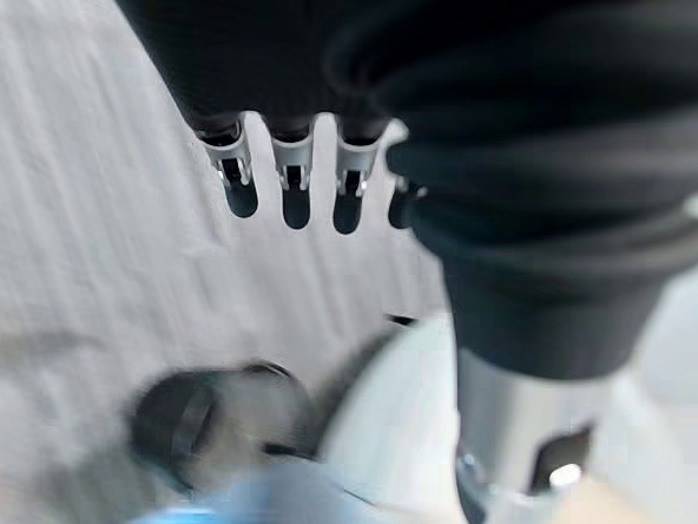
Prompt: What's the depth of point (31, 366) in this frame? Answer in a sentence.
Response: It's 18.8 inches away.

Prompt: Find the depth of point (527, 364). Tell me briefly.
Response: Estimated at 2.7 inches.

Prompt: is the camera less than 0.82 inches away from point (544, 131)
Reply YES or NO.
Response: NO

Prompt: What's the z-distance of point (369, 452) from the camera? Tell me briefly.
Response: Roughly 26.1 inches.

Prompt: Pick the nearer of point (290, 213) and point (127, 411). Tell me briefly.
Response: Point (290, 213).

